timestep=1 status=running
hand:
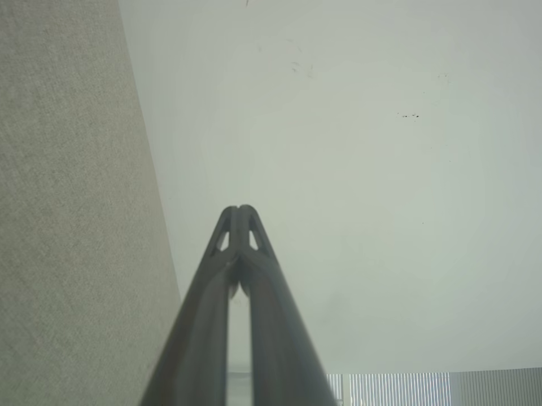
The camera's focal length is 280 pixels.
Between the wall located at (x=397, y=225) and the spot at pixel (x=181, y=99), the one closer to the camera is the spot at pixel (x=181, y=99).
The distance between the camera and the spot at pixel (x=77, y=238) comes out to 20.9cm.
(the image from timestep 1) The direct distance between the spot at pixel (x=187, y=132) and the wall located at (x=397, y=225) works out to 58.6cm.
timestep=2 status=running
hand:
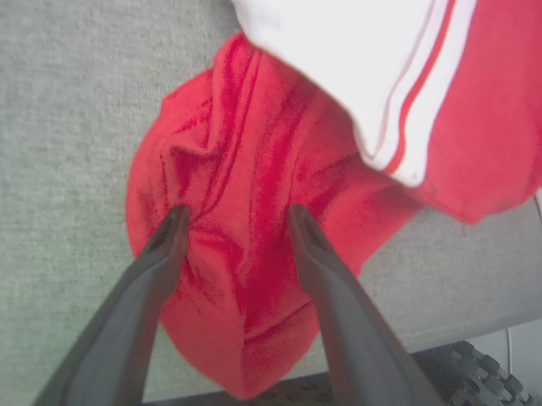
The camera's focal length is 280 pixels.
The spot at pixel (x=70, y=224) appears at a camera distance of 9.4cm.
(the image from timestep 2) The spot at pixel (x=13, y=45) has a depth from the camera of 8.5cm.
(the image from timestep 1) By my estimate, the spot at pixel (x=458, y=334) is 98.4cm from the camera.
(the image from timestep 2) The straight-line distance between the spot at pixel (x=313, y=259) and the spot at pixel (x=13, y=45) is 12.6cm.
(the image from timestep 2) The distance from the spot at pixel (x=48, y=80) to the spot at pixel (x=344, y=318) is 12.2cm.
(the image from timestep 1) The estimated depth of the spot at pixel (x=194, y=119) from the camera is 56.1cm.
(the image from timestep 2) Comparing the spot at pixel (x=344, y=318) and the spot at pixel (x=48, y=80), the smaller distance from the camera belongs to the spot at pixel (x=344, y=318).
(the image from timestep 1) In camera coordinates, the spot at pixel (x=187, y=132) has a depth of 57.6cm.
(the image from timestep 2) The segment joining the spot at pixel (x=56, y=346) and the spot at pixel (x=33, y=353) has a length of 0.8cm.
